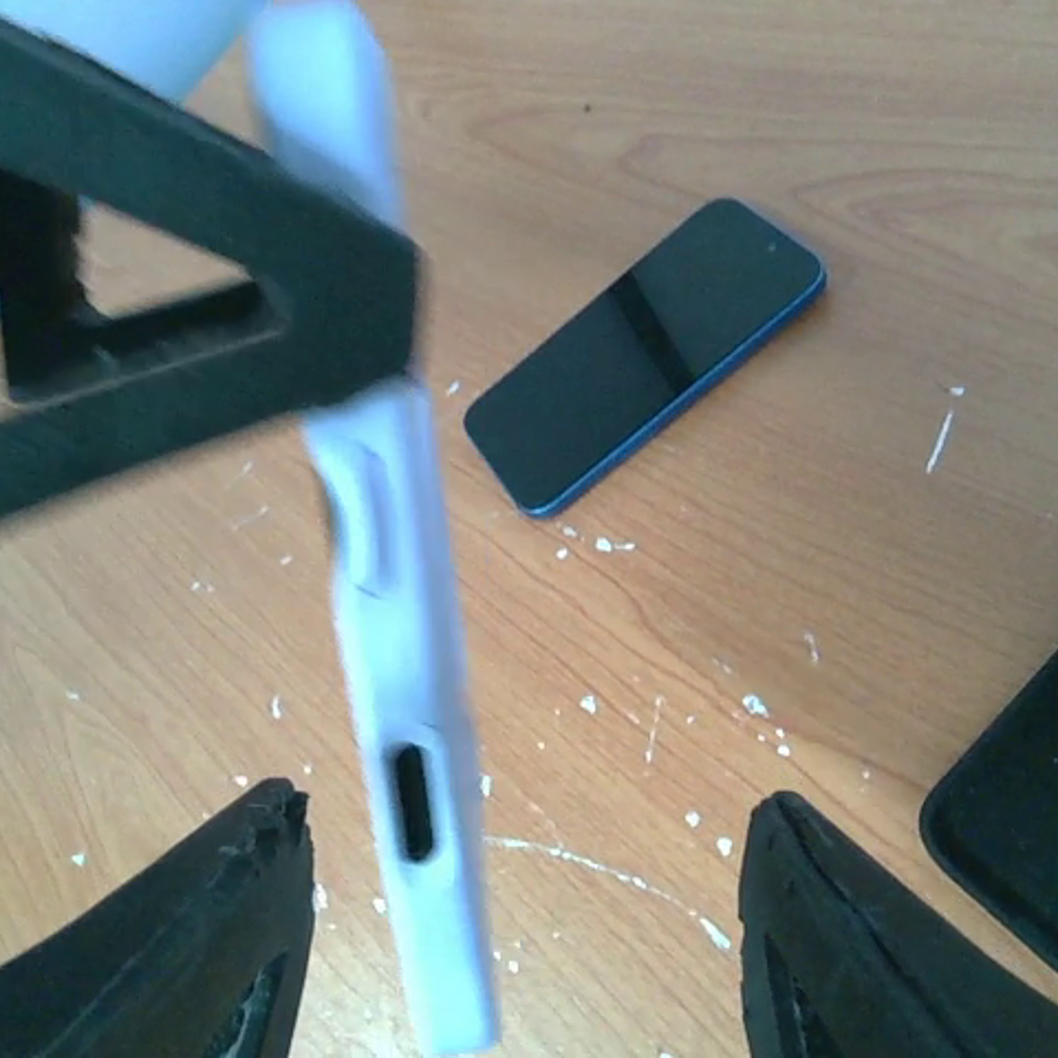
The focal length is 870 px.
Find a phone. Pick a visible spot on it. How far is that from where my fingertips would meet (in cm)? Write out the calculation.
Where the fingertips would meet: at (532, 818), depth ≈ 9.6 cm
Phone: at (713, 292), depth ≈ 33.5 cm
Forward = object depth - fingertip depth = 33.5 - 9.6 = 23.9 cm
Right of the fingertips ≈ 7.4 cm
Down from the fingertips ≈ -12.3 cm
Straight-line distance = sqrt(forward^2 + right^2 + down^2) = sqrt(23.9^2 + 7.4^2 + (-12.3)^2) = 27.9 cm
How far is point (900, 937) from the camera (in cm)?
6.3
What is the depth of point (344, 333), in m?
0.09
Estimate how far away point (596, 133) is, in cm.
42.1
